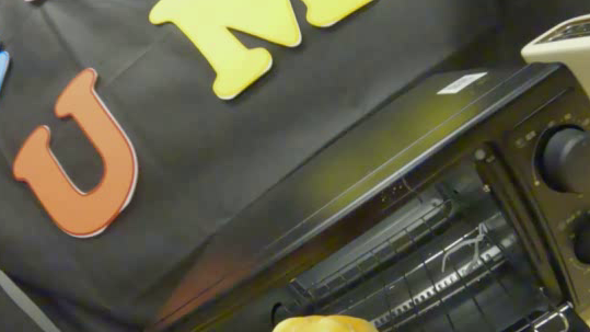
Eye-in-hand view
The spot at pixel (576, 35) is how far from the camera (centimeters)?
Around 25 centimeters.

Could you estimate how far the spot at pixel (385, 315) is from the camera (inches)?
Around 11 inches.

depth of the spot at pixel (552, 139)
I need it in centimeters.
Around 14 centimeters.

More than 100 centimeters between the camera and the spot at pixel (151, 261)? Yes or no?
No.

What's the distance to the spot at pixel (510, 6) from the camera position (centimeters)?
Around 50 centimeters.

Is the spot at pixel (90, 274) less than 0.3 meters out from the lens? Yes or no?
No.

